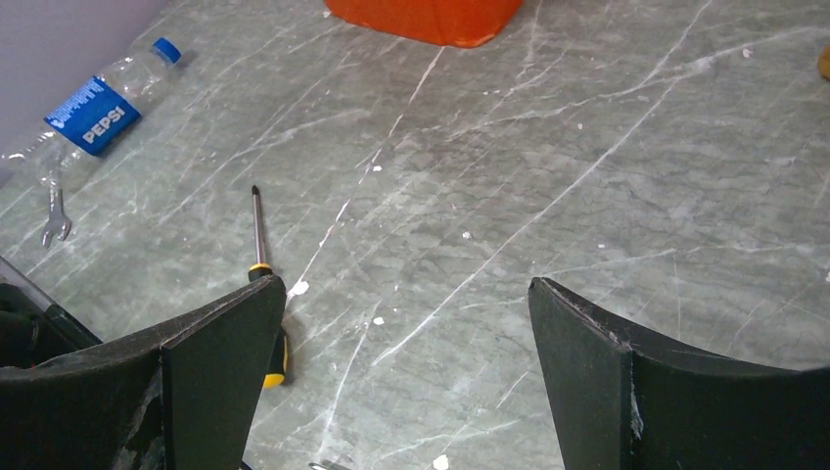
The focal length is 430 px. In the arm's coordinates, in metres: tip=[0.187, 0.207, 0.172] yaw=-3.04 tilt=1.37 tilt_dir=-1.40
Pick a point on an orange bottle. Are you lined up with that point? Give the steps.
Orange bottle: pixel (459, 23)
Going straight down, the gripper lands at: (489, 369)
Offset right in the picture ≈ -0.001 m
Offset up in the picture ≈ 0.310 m
Picture right, in the arm's axes = (cos(yaw), sin(yaw)) = (cos(-3.04), sin(-3.04)) = (-0.995, -0.101)
Picture up, in the arm's axes = (-sin(yaw), cos(yaw)) = (0.101, -0.995)
Move = offset right × picture right + offset up × picture up = -0.001 × (-0.995, -0.101) + 0.310 × (0.101, -0.995) = (0.032, -0.308) m
Target = tip + move = (0.187, 0.207) + (0.032, -0.308) = (0.219, -0.101) m
Distance to move = √(0.032² + (-0.308)²) = 0.310 m
Lined up (within 0.02 m)? 0.310 ≥ 0.02, so no
